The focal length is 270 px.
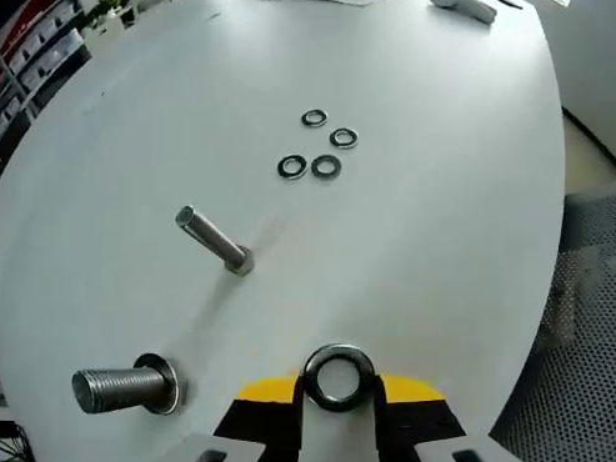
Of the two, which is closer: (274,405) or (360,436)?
(274,405)

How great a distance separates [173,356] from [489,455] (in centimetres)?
16.3

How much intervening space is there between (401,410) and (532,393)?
12.8 cm

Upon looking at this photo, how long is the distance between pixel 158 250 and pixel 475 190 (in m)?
0.225

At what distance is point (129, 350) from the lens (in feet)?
0.446

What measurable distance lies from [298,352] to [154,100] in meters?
0.307

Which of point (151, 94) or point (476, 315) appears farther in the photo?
point (151, 94)

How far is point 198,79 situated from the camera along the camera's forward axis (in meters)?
0.248

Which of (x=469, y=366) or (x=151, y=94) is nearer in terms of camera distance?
(x=469, y=366)

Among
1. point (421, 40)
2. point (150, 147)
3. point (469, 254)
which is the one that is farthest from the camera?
point (421, 40)

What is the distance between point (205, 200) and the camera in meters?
0.173

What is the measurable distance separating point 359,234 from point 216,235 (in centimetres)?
8.0

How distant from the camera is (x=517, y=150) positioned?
16.9 centimetres

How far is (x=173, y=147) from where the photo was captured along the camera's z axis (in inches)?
7.96

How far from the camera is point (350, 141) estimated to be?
7.16 inches

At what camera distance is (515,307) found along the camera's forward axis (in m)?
0.121

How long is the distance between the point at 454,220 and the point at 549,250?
85 millimetres

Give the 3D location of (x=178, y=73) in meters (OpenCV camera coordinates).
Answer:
(-0.171, -0.208, 0.266)

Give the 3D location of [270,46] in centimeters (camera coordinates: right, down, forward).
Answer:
(-5.0, -22.5, 26.1)

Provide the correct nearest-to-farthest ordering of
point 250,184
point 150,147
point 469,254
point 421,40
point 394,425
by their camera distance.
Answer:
point 394,425, point 469,254, point 250,184, point 150,147, point 421,40

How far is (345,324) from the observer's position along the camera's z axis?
13.2 centimetres

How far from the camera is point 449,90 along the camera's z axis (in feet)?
0.669

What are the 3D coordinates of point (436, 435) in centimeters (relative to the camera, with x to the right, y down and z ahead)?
(3.6, 5.9, 5.2)
